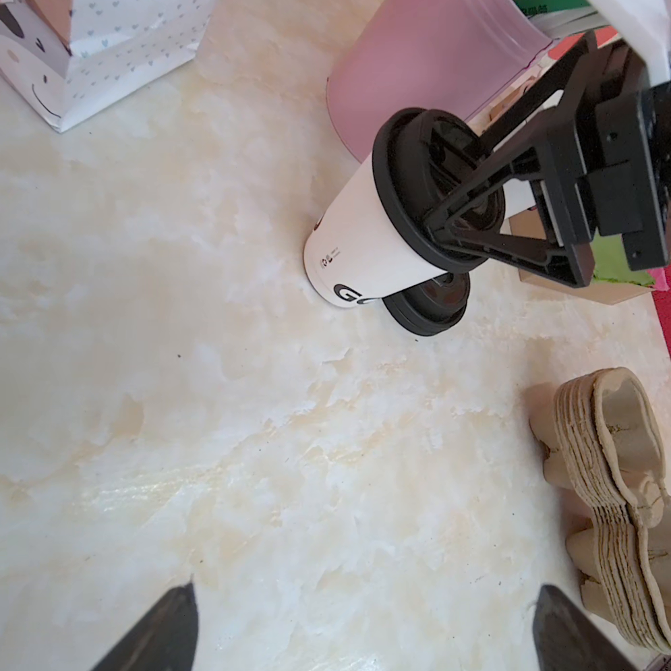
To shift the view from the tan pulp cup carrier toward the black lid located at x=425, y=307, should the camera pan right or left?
left
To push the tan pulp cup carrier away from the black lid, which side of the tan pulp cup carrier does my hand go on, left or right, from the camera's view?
left
